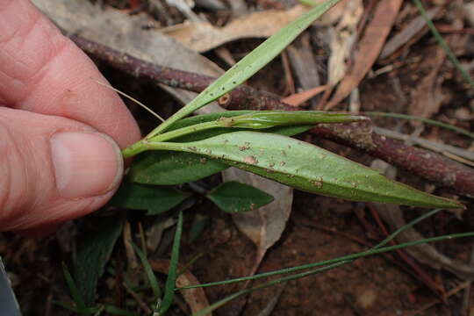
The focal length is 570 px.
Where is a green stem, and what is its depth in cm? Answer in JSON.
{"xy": [169, 136], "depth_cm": 10.5}
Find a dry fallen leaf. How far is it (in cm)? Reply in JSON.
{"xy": [233, 30], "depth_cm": 14.7}
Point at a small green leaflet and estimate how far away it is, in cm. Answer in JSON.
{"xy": [307, 168], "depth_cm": 9.4}
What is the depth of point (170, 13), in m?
0.151
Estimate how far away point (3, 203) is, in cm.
9.6
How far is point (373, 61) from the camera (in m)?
0.146
